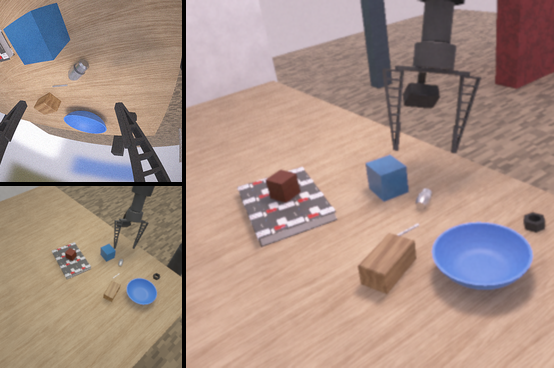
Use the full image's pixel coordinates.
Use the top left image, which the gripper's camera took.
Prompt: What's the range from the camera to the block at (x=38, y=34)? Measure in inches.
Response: 3.0 in

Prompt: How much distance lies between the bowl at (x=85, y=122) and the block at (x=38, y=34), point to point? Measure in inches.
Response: 10.8 in

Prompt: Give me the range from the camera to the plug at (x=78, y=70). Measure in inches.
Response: 5.5 in

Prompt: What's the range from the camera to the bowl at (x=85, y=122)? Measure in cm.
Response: 30.9 cm

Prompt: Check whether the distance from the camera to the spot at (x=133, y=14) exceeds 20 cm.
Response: No

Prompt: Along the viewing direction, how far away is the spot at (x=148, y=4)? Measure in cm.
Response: 7.1 cm

